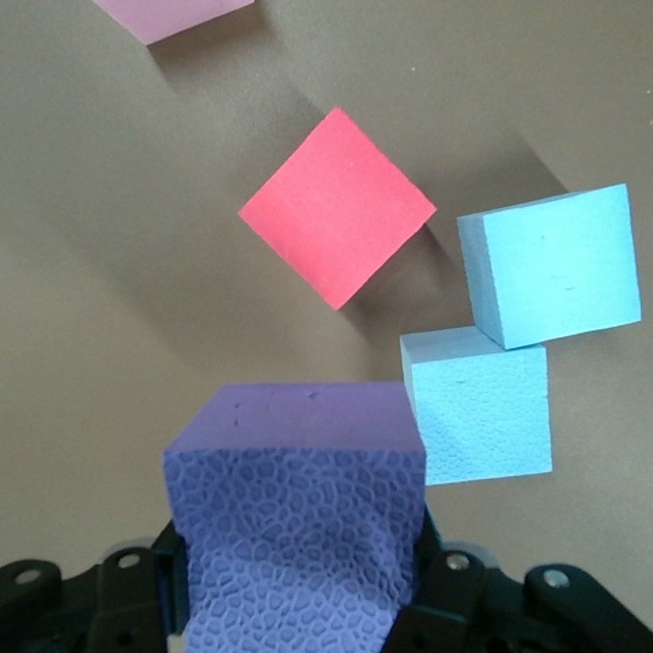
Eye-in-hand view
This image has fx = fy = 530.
Question: If the light blue block at (551, 272) were spun around to face directly away from the pink block at (338, 210), which side of the picture would it be facing, left or right?
Answer: Right

Question: Pulled directly away from the camera, would the purple block at (295, 482) lead the way ahead of the light blue block at (551, 272)?
Answer: No

Question: If a scanner read the photo column by column starting from the left, which would it reach first: the light blue block at (551, 272) or the purple block at (295, 482)?
Answer: The purple block

Question: Suppose one were moved onto the camera's line of sight to the other, both keeping their distances. Which of the pink block at (338, 210) or the purple block at (295, 482) would be blocked?
Answer: The pink block

